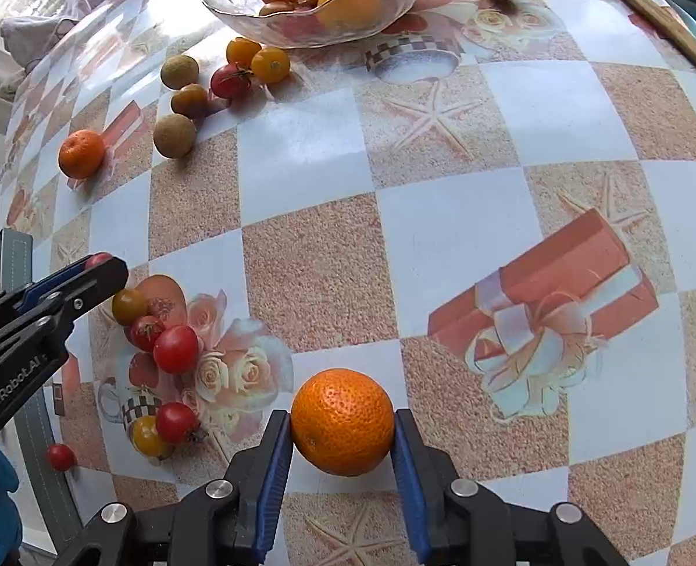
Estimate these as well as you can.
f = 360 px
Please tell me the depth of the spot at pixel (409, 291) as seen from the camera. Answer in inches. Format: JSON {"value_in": 5.5}
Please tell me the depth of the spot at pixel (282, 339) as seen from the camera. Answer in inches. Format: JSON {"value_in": 6.0}
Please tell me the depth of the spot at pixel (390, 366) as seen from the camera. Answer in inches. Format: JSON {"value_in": 5.4}
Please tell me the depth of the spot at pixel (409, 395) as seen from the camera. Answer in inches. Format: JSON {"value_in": 5.3}
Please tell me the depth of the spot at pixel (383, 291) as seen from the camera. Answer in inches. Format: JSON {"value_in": 5.7}
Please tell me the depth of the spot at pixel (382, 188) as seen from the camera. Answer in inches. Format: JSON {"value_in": 5.9}
